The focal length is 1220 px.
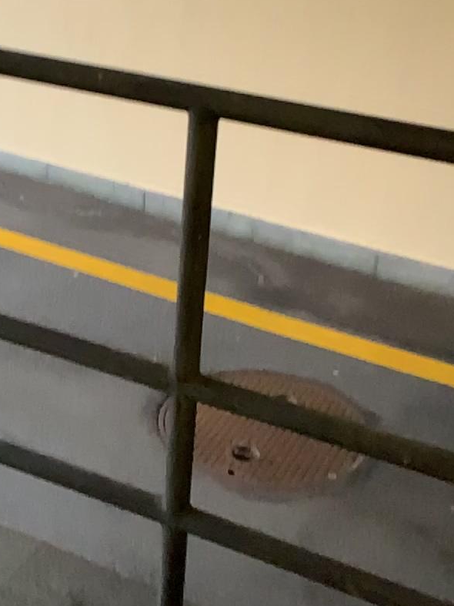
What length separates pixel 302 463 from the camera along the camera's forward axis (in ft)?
13.9

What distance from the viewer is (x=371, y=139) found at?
159cm

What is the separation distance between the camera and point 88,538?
11.3 feet

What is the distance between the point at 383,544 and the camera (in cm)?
379

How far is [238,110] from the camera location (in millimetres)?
1604

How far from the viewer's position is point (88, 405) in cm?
443

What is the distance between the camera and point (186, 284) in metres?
1.76

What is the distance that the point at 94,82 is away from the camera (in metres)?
1.79

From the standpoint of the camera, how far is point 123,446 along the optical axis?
4.22 m
